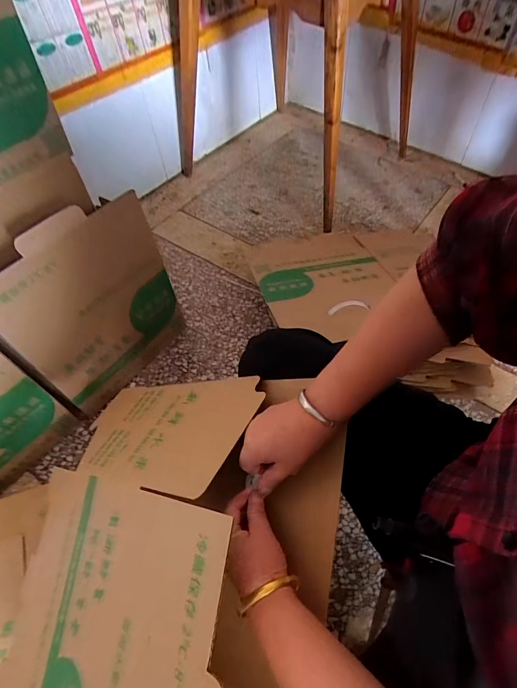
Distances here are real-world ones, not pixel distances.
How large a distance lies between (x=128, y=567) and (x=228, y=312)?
89.6 cm

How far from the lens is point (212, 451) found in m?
0.392

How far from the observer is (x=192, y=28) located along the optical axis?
159.7 centimetres

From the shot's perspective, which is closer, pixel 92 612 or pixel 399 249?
pixel 92 612

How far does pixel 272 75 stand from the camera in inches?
95.14

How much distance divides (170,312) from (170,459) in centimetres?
70.9

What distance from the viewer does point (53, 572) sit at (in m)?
0.527

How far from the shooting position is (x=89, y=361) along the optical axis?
0.940 meters

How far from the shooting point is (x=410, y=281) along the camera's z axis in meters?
0.314

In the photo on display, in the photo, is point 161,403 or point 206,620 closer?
point 206,620

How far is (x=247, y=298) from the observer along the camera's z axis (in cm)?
124.6

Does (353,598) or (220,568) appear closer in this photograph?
(220,568)

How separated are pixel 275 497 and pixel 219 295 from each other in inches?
37.36

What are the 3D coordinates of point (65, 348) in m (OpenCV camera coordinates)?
(-0.413, 0.033, 0.868)

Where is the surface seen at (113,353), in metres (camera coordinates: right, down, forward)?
(-0.355, 0.050, 0.977)

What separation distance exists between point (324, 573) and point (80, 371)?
2.606 ft

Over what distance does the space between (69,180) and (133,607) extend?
0.915m

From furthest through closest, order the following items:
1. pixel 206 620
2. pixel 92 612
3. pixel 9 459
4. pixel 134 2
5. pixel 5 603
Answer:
pixel 134 2
pixel 9 459
pixel 5 603
pixel 92 612
pixel 206 620

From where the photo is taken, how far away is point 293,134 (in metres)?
2.048

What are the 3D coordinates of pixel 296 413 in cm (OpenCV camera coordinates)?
(4.0, 7.3, 33.8)

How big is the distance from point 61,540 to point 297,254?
94.0cm

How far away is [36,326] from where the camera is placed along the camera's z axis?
0.794 m

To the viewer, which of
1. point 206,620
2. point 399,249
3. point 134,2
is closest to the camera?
point 206,620
